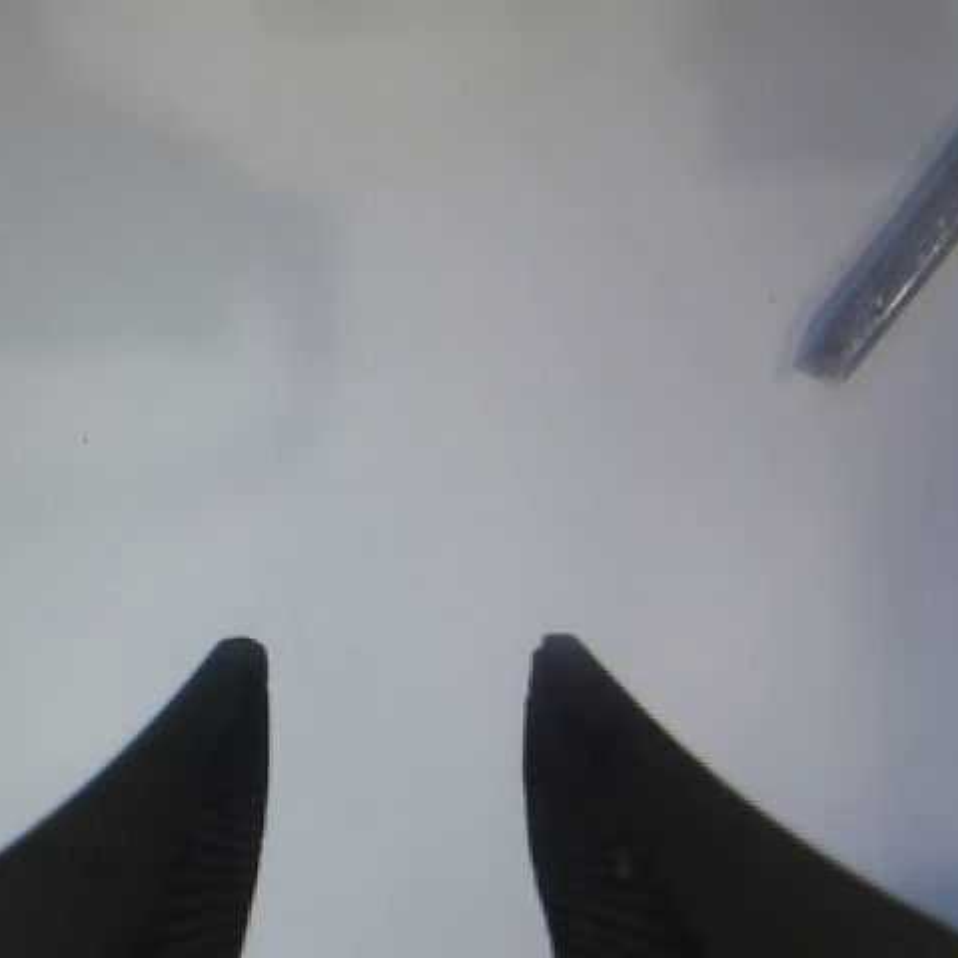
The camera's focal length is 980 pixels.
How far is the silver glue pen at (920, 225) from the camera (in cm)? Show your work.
Physical size ≈ 2.0 cm
Endpoints: (897, 207), (950, 249)
Size in pixels = sqrt((950 - 897)^2 + (249 - 207)^2) = 68 px
Depth = focal length * physical size / size in pixels = 980 * 2.0 / 68 = 28.8 cm
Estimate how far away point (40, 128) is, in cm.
31.2
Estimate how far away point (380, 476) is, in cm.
31.6
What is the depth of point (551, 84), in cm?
30.3
